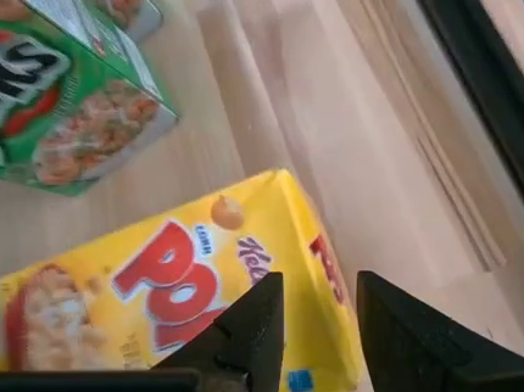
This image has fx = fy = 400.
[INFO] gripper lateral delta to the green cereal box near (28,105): Left by 105 millimeters.
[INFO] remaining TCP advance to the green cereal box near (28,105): 52 millimeters.
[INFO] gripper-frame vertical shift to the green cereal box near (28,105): Up by 44 millimeters.
